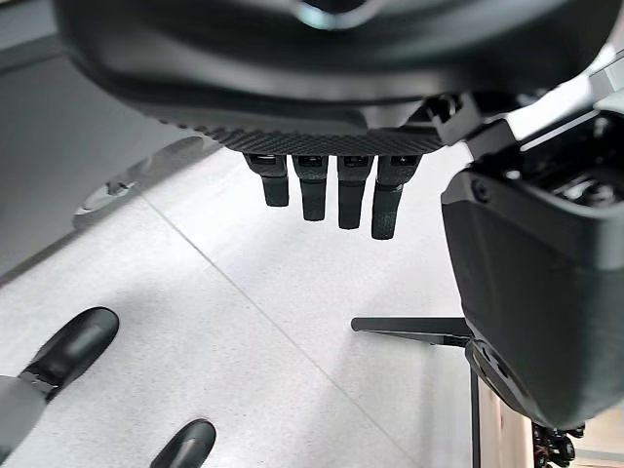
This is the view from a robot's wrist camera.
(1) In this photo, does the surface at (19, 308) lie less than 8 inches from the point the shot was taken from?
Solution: No
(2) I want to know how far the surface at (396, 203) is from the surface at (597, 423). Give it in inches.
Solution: Somewhere around 19.1 inches.
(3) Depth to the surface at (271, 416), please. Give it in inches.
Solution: Roughly 22.4 inches.
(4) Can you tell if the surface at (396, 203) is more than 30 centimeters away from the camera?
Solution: No
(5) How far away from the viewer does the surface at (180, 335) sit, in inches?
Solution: The depth is 20.6 inches.
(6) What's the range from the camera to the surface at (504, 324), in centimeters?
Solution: Maybe 7.3 centimeters.
